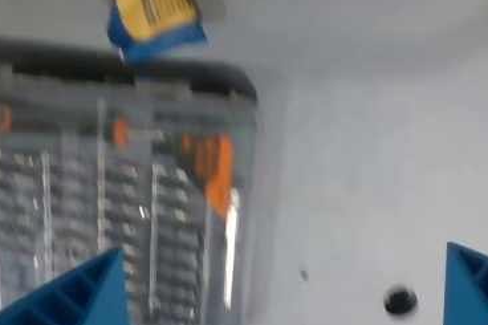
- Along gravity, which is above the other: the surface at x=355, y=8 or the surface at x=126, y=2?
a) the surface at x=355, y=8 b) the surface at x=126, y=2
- b)
